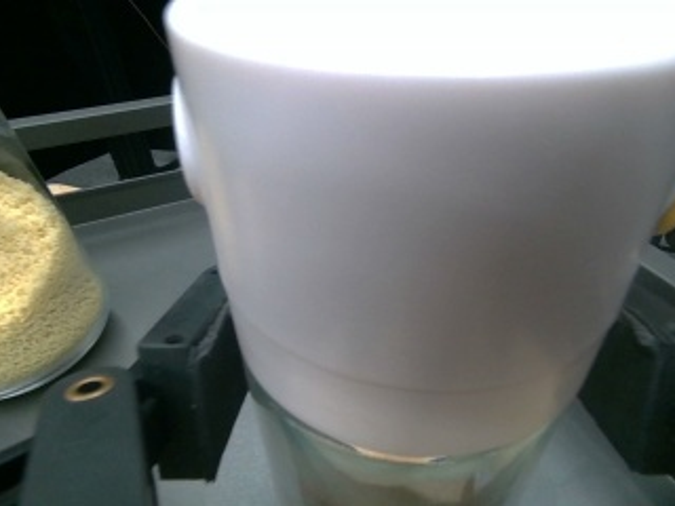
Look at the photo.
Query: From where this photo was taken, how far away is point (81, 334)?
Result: 16.4 cm
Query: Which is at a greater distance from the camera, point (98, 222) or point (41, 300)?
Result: point (98, 222)
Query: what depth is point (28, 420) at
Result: 15.4 cm
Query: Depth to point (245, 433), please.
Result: 14.7 cm
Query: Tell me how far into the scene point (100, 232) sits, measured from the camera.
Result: 23.9 cm
